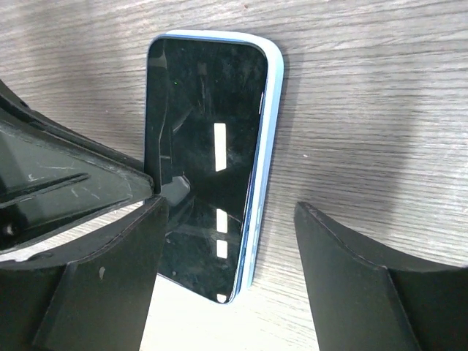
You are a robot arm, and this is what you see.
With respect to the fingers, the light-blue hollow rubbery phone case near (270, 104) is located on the right.
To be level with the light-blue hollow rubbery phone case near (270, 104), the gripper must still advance 3 cm.
